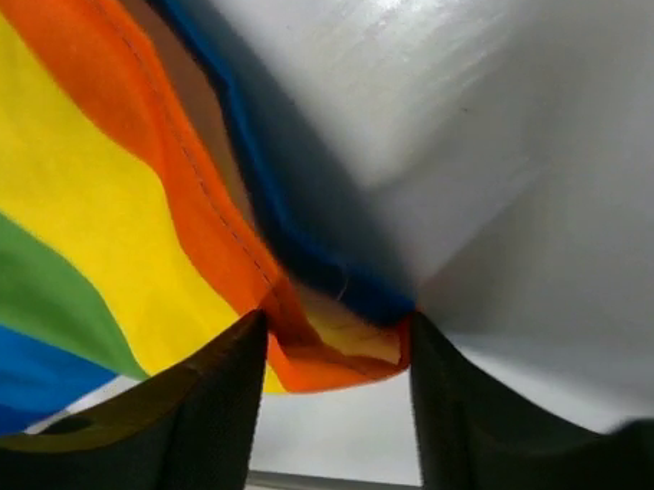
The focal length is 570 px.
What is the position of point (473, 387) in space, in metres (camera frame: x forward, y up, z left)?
(0.091, -0.023, -0.024)

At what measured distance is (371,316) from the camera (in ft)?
0.469

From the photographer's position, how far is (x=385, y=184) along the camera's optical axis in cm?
11.6

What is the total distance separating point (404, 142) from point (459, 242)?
2.5 cm

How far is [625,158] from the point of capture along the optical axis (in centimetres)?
8.3

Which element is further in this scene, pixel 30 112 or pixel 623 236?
pixel 30 112

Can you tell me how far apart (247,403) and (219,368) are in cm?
1.3

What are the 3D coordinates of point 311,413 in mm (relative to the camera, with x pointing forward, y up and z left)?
(235, -70, 6)

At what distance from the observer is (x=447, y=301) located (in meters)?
0.132

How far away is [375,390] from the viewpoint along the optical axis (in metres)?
0.186

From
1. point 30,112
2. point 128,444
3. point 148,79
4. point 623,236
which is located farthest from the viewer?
point 30,112

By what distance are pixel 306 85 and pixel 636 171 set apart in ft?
0.197

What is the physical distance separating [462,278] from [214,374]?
5.6cm

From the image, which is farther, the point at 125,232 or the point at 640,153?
the point at 125,232

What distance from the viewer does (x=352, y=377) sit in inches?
5.77

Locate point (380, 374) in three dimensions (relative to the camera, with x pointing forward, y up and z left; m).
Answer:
(0.147, -0.034, -0.014)

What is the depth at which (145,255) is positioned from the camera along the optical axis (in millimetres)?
165

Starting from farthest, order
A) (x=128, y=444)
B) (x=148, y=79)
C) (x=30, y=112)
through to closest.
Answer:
(x=30, y=112), (x=148, y=79), (x=128, y=444)

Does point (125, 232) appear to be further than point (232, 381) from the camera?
Yes

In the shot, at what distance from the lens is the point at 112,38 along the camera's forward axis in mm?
116

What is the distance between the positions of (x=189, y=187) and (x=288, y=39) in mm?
44

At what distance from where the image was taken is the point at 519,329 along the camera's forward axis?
12.4cm

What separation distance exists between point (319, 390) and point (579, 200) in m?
0.092
